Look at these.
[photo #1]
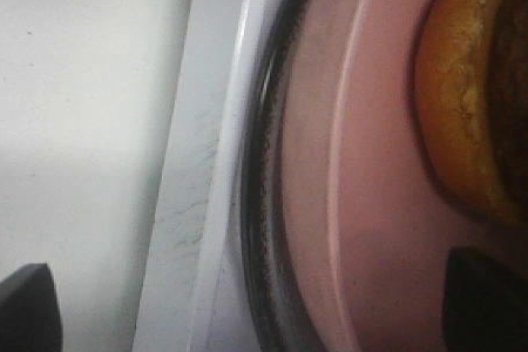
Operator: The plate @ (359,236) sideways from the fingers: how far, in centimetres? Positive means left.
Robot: -4.1
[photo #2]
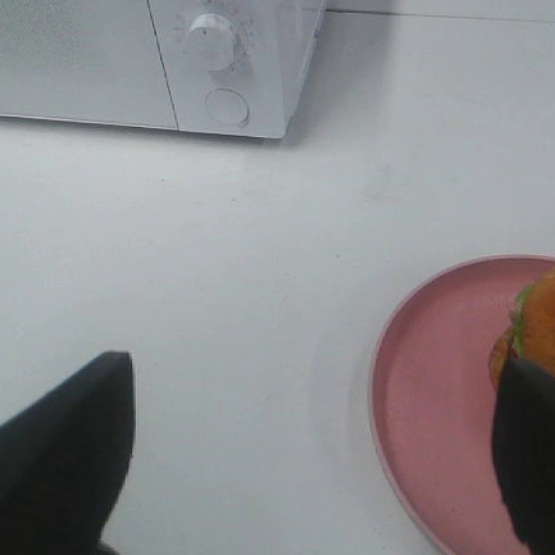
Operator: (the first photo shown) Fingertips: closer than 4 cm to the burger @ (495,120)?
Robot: Nope
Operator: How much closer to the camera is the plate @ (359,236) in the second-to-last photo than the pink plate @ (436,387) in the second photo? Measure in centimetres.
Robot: 19.1
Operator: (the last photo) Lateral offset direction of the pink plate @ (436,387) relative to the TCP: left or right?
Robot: right
